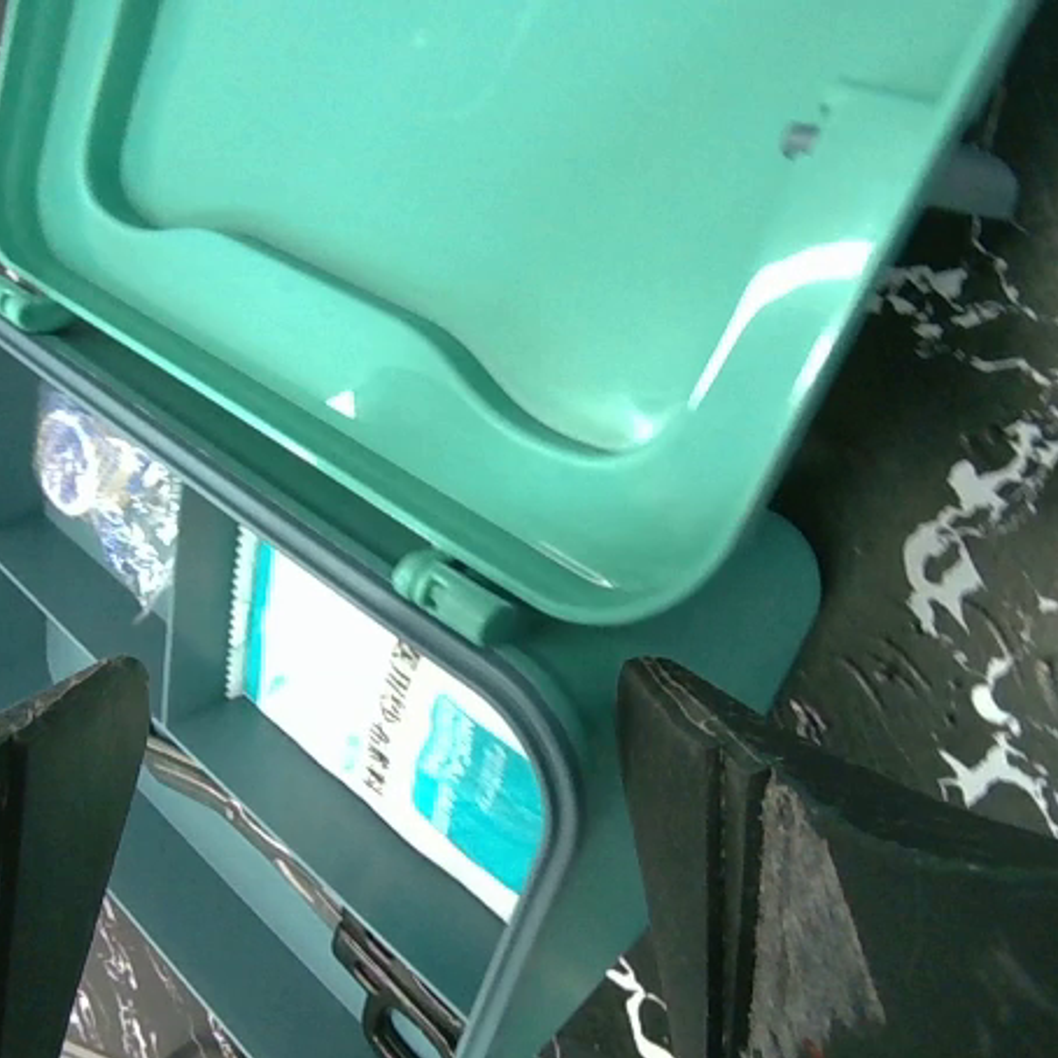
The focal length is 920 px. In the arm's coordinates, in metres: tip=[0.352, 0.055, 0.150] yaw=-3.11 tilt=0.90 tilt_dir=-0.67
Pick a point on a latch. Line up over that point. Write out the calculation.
Latch: pixel (446, 593)
Going straight down, the gripper lands at: (410, 657)
Offset right in the image: about 0.005 m
Offset up in the image: about 0.012 m
Image right, in the arm's axes = (cos(yaw), sin(yaw)) = (cos(-3.11), sin(-3.11)) = (-1.000, -0.032)
Image up, in the arm's axes = (-sin(yaw), cos(yaw)) = (0.032, -1.000)
Move = offset right * image right + offset up * image up = 0.005 * (-1.000, -0.032) + 0.012 * (0.032, -1.000) = (-0.005, -0.012) m
New position = tip + move = (0.352, 0.055) + (-0.005, -0.012) = (0.347, 0.043) m
Distance to move = sqrt((-0.005)^2 + (-0.012)^2) = 0.013 m
Lined up before moving (within 0.02 m)? 0.013 < 0.02, so yes
